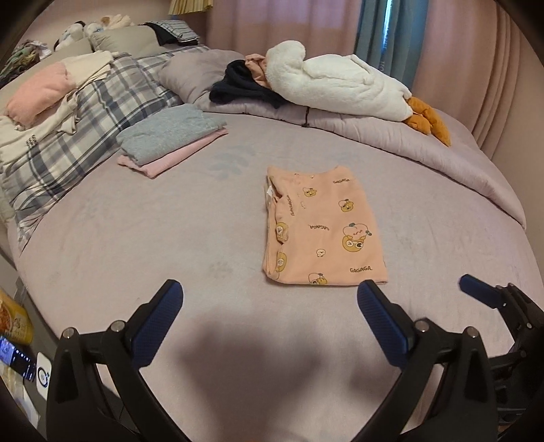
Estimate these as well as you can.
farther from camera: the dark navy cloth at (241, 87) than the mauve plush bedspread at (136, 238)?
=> yes
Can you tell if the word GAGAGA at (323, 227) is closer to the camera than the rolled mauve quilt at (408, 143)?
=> yes
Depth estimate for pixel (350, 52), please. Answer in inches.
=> The depth is 31.6 inches.
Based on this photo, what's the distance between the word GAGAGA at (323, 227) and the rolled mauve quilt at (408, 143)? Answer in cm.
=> Straight line: 44.0 centimetres.
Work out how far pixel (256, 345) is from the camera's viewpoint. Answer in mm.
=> Around 201 millimetres.
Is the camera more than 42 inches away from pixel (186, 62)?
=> no
